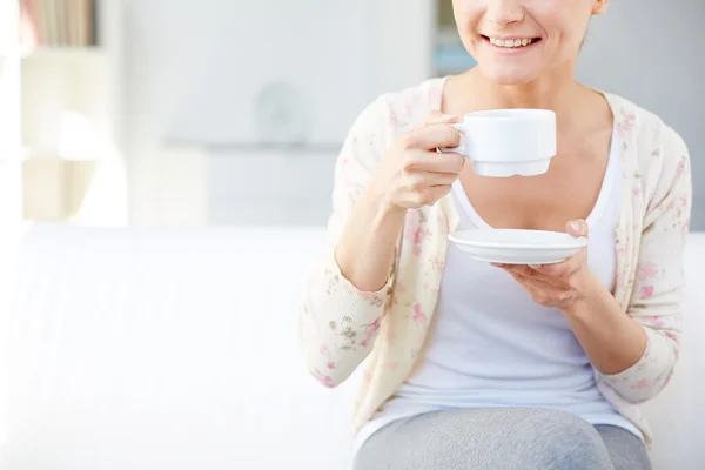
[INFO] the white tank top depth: 5.8 ft
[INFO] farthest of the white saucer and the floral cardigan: the floral cardigan
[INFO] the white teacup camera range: 4.9 ft
